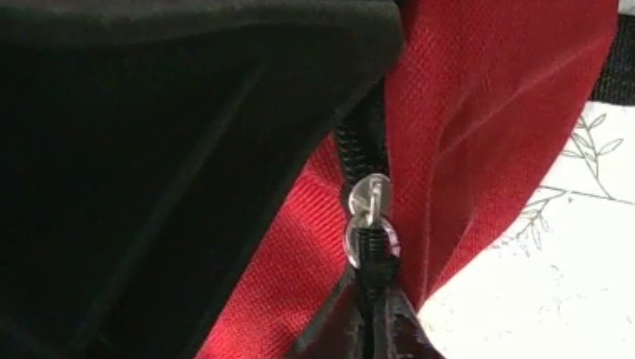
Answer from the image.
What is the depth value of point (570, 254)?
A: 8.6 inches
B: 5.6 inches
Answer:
A
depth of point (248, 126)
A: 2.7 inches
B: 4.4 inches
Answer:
B
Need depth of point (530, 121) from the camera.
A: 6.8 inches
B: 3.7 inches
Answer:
A
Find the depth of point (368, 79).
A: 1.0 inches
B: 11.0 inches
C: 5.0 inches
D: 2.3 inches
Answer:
C
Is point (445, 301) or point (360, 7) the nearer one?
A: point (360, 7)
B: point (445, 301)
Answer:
A
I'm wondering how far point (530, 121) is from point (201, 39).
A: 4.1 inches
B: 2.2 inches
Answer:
A
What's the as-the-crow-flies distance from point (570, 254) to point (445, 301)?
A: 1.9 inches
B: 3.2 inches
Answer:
A
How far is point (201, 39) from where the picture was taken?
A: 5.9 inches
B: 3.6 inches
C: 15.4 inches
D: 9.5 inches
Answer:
B
